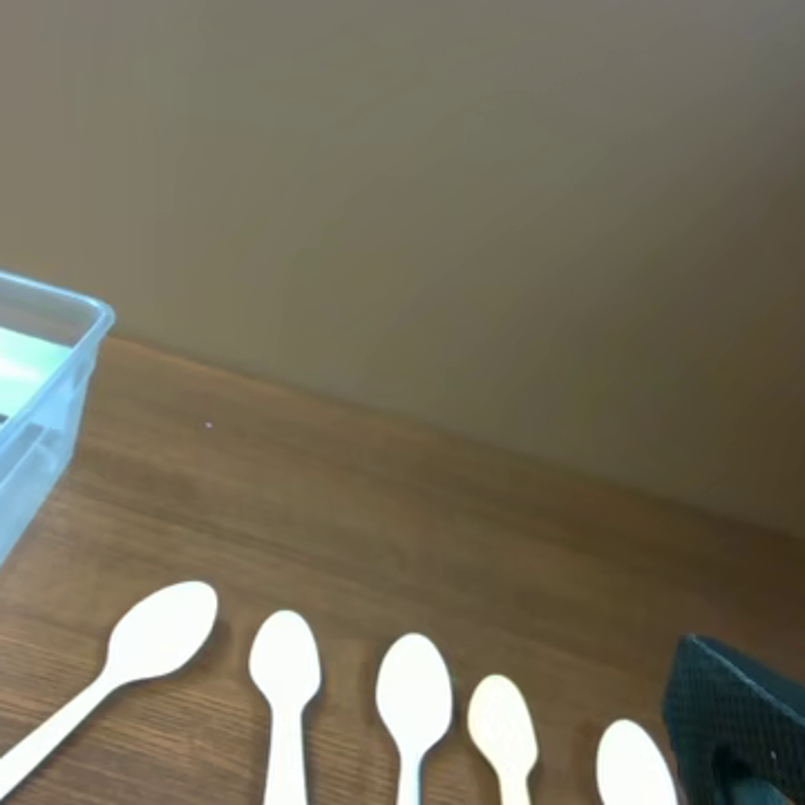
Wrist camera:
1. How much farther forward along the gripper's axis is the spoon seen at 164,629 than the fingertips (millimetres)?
186 mm.
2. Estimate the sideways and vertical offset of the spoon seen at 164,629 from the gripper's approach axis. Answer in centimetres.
Left by 6.9 cm, then down by 16.2 cm.
